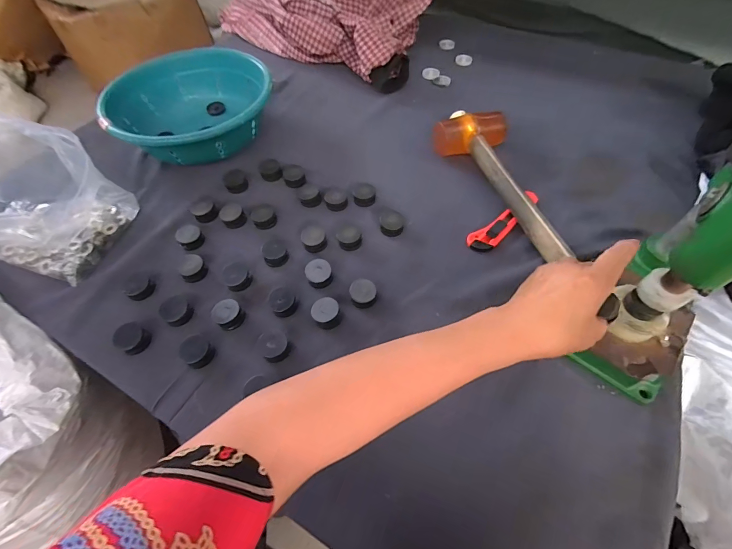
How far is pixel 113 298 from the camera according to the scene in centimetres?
43.9

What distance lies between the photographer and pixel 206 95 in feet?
2.218

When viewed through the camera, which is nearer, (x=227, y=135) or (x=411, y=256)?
(x=411, y=256)

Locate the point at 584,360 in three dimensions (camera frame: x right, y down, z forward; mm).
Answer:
(240, 94, 390)

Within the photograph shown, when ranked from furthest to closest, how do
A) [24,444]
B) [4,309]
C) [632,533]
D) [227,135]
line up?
[227,135]
[4,309]
[24,444]
[632,533]

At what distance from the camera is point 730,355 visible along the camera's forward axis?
53.8 centimetres

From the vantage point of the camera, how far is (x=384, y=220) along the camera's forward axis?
1.616 ft

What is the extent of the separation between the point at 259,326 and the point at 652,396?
42.9 cm

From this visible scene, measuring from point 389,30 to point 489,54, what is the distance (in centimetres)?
21.8

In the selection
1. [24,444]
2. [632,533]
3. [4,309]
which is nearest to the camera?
[632,533]

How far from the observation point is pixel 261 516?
0.219 m

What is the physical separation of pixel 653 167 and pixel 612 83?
0.710 feet

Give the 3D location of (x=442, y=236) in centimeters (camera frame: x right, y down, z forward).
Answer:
(10.7, -5.3, 49.3)

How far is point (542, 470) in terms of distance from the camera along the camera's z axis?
1.107ft

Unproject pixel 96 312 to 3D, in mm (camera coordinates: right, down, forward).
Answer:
(-329, 46, 433)

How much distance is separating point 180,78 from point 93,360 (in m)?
0.508

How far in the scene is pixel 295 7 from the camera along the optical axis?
69.7cm

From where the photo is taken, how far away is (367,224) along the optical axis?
0.512 m

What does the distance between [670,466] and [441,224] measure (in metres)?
0.356

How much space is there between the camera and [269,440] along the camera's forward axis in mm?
238

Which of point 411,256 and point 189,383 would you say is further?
point 411,256

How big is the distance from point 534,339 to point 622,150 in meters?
0.469

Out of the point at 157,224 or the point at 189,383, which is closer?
the point at 189,383
